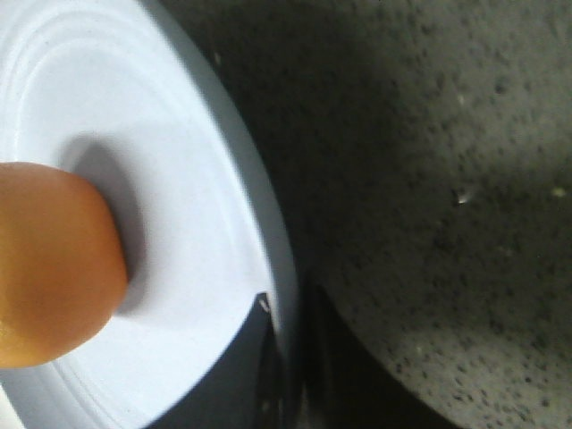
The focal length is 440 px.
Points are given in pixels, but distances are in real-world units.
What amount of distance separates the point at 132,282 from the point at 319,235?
0.074 m

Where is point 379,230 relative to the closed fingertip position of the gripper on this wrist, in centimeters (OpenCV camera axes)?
(2.9, -2.3, 3.1)

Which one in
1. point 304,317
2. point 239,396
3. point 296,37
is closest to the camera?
point 239,396

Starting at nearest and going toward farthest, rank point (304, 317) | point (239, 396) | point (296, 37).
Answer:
point (239, 396)
point (304, 317)
point (296, 37)

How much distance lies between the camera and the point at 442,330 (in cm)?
14.2

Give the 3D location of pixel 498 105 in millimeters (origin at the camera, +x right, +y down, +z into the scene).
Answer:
(58, -27, 121)

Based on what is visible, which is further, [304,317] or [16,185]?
[16,185]

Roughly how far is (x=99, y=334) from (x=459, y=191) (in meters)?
0.157

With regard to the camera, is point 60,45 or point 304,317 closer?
point 304,317

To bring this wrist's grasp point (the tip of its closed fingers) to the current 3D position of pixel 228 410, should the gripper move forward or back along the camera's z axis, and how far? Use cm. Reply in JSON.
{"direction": "back", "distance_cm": 5.1}

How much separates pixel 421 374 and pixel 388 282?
0.107 ft

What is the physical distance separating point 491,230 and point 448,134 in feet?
0.099

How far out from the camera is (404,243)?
0.143 meters

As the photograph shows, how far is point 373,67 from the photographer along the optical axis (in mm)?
139

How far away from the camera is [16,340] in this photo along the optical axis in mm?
133

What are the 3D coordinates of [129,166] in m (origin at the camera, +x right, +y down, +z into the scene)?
(-0.055, -0.013, 0.157)

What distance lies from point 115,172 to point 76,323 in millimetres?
54

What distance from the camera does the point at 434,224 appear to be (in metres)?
0.137

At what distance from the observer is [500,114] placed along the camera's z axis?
0.121 meters

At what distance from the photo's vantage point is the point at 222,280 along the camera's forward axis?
14.1 cm

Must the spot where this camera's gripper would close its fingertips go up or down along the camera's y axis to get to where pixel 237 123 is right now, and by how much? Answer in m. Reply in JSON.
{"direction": "up", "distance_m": 0.051}

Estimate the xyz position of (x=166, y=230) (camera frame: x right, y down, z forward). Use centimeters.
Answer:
(-4.1, 0.9, 15.3)

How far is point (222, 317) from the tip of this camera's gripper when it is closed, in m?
0.035

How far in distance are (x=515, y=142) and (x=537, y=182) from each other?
1.2cm

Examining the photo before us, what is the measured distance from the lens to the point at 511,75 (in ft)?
0.385

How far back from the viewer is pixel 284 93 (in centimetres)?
15.9

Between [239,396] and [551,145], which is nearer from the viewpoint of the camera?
[239,396]
